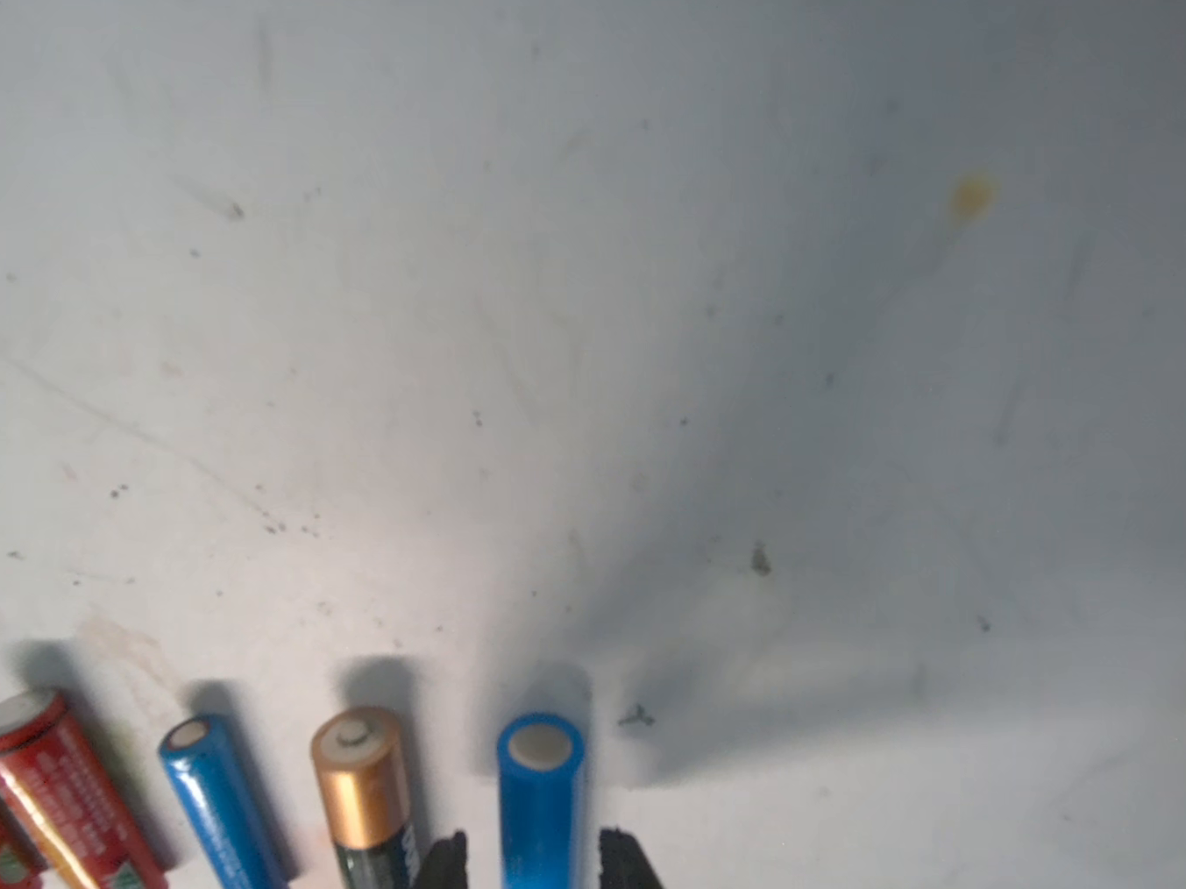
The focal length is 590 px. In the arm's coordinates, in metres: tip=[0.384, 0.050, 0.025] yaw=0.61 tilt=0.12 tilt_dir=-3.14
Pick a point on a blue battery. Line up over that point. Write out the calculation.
Blue battery: pixel (540, 852)
Going straight down, the gripper lands at: (517, 847)
Error right in the image ~ 0.003 m
Error up in the image ~ -0.001 m
Image right, in the arm's axes = (cos(yaw), sin(yaw)) = (cos(0.61), sin(0.61)) = (0.820, 0.573)
Image up, in the arm's axes = (-sin(yaw), cos(yaw)) = (-0.573, 0.820)
Move = error right * image right + error up * image up = 0.003 * (0.820, 0.573) + (-0.001) * (-0.573, 0.820) = (0.003, 0.001) m
Goal = tip + move = (0.384, 0.050) + (0.003, 0.001) = (0.387, 0.051) m
Distance to move = sqrt(0.003**2 + 0.001**2) = 0.003 m
Lined up to begin with (within 0.02 m)? 0.003 < 0.02, so yes
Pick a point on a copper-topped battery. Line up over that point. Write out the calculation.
Copper-topped battery: pixel (365, 798)
Going straight down, the gripper lands at: (517, 847)
Error right in the image ~ -0.025 m
Error up in the image ~ 0.009 m
Image right, in the arm's axes = (cos(yaw), sin(yaw)) = (cos(0.61), sin(0.61)) = (0.820, 0.573)
Image up, in the arm's axes = (-sin(yaw), cos(yaw)) = (-0.573, 0.820)
Move = error right * image right + error up * image up = -0.025 * (0.820, 0.573) + 0.009 * (-0.573, 0.820) = (-0.026, -0.007) m
Goal = tip + move = (0.384, 0.050) + (-0.026, -0.007) = (0.358, 0.043) m
Distance to move = sqrt((-0.026)**2 + (-0.007)**2) = 0.027 m
Lined up to begin with (within 0.02 m)? 0.027 >= 0.02, so no
